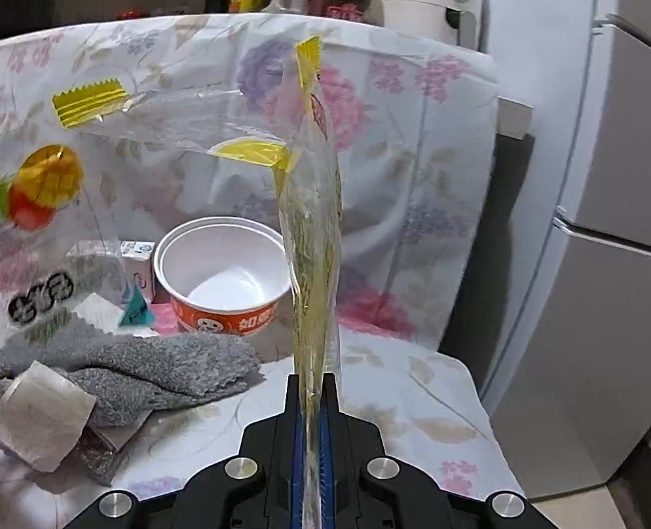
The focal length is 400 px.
The image puts the crumpled tissue at pixel <43, 418> at a depth of 19.4 centimetres.
Comparing the orange noodle bowl at pixel <225, 275> with the floral-covered chair seat at pixel <388, 399>, the object at greater depth is the orange noodle bowl.
Depth-wise, of the grey towel at pixel <148, 359> and pixel <567, 435>, the nearer is the grey towel at pixel <148, 359>.
The distance from the camera to pixel <178, 231> is 42.1 centimetres.
